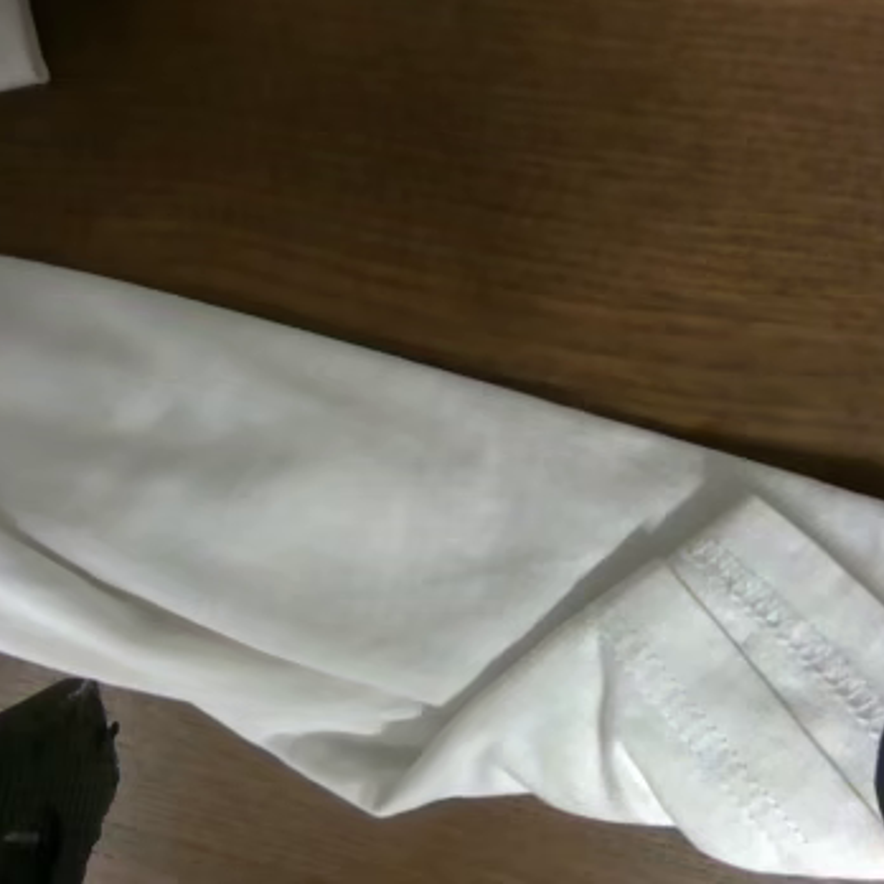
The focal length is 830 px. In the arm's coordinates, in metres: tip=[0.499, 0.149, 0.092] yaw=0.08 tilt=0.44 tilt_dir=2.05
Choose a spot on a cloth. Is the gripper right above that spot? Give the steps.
Cloth: at (488, 595)
Spot straight below the gripper: (572, 563)
Offset right in the picture ~ -0.020 m
Offset up in the picture ~ -0.008 m
Picture right, in the arm's axes = (cos(yaw), sin(yaw)) = (cos(0.08), sin(0.08)) = (0.997, 0.080)
Picture up, in the arm's axes = (-sin(yaw), cos(yaw)) = (-0.080, 0.997)
Move = offset right * picture right + offset up * picture up = -0.020 * (0.997, 0.080) + (-0.008) * (-0.080, 0.997) = (-0.019, -0.010) m
Target = tip + move = (0.499, 0.149) + (-0.019, -0.010) = (0.480, 0.139) m
Length of the move = sqrt((-0.019)**2 + (-0.010)**2) = 0.021 m
Lined up (within 0.02 m)? 0.021 >= 0.02, so no
